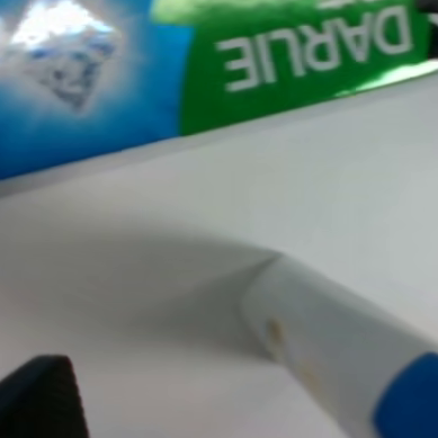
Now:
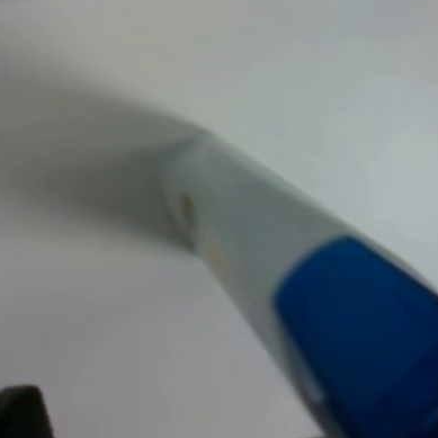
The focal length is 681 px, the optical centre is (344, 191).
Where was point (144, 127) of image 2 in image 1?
[218, 287]
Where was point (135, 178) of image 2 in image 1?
[216, 334]
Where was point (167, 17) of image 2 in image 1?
[224, 187]
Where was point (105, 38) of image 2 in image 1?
[174, 217]
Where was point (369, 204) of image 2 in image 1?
[429, 315]
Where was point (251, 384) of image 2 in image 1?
out of view
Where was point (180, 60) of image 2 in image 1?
[240, 221]
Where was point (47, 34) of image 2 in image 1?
[125, 224]
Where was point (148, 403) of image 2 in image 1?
out of view
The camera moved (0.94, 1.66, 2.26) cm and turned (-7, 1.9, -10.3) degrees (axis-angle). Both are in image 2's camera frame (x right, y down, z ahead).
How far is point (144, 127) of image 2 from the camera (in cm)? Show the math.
Match in image 1: (218, 287)
Lens distortion: small
With the camera's turn undone = (218, 287) rotated by (7, -1.9, 10.3) degrees = (188, 178)
Parallax in y = 178 - 127 = 51 px
Pixels from centre = 178 - 191 = -13 px
Depth = (focal length * move down - pixels from centre * move ahead) / parallax = (681 * 1.66 - (-13) * 2.26) / 51 = (1130.46 - (-29.38)) / 51 = 1159.84 / 51 = 22.7 cm
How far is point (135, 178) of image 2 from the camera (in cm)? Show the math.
Match in image 1: (216, 334)
Lens distortion: small
With the camera's turn undone = (216, 334) rotated by (7, -1.9, 10.3) degrees = (179, 223)
Parallax in y = 223 - 178 = 45 px
Pixels from centre = 223 - 191 = 32 px
Depth = (focal length * move down - pixels from centre * move ahead) / parallax = (681 * 1.66 - 32 * 2.26) / 45 = (1130.46 - 72.32) / 45 = 1058.14 / 45 = 23.5 cm
